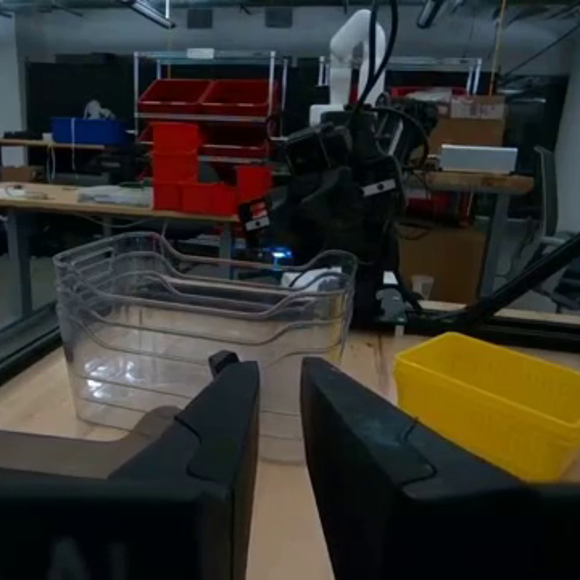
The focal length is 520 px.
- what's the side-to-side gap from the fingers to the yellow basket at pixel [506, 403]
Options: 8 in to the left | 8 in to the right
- 8 in to the right
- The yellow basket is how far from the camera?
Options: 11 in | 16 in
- 16 in
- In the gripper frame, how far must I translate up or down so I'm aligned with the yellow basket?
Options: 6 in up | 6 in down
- 6 in down
